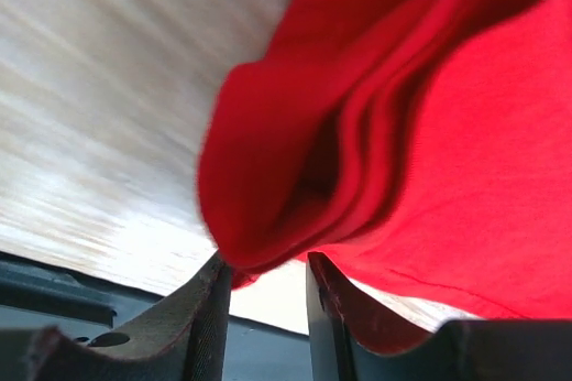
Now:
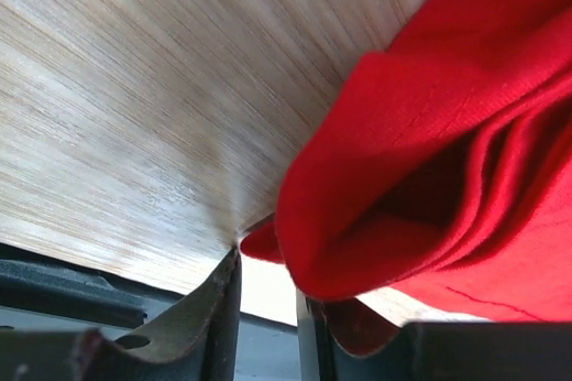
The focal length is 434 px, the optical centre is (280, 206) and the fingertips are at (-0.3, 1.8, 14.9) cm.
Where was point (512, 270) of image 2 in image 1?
[445, 248]
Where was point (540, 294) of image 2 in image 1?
[486, 275]
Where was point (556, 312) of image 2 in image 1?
[511, 294]
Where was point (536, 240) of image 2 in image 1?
[455, 215]
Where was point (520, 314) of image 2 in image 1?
[475, 298]
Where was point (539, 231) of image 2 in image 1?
[454, 205]
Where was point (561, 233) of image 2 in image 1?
[477, 207]
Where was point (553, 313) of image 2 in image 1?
[510, 295]
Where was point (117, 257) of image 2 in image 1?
[82, 255]
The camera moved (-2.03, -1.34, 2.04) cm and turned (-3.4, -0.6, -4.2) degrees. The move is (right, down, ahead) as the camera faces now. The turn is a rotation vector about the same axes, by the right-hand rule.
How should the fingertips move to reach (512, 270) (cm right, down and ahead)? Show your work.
Same point in image 1: (445, 248)
Lens distortion: small
With the camera's turn undone = (445, 248) rotated by (3.4, 0.6, 4.2) degrees = (447, 234)
Parallax in x = 447 - 512 = -65 px
Pixels from centre = 447 - 280 = 167 px
Depth = (focal length * move right - pixels from centre * move ahead) / parallax = (434 * (-2.03) - 167 * 2.04) / (-65) = (-881.02 - 340.68) / (-65) = -1221.7 / (-65) = 18.8 cm
Right of the camera ~ 10.2 cm
Down from the camera ~ 2.8 cm
Offset = (right, down, depth) - fingertips = (10.2, 2.8, 18.8) - (-0.3, 1.8, 14.9) = (10.5, 1.0, 3.9) cm
If I closed now, would that point be between the fingertips? no
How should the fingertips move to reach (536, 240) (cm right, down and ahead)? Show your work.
Same point in image 1: (455, 215)
Lens distortion: small
With the camera's turn undone = (455, 215) rotated by (3.4, 0.6, 4.2) degrees = (460, 202)
Parallax in x = 460 - 536 = -76 px
Pixels from centre = 460 - 280 = 180 px
Depth = (focal length * move right - pixels from centre * move ahead) / parallax = (434 * (-2.03) - 180 * 2.04) / (-76) = (-881.02 - 367.2) / (-76) = -1248.22 / (-76) = 16.4 cm
Right of the camera = (x - centre x) * depth / focal length = (536 - 280) * 16.4 / 434 = 9.7 cm
Down from the camera = (y - centre y) * depth / focal length = (240 - 206) * 16.4 / 434 = 1.3 cm
Offset = (right, down, depth) - fingertips = (9.7, 1.3, 16.4) - (-0.3, 1.8, 14.9) = (10.0, -0.5, 1.5) cm
If I closed now, would that point be between the fingertips? no
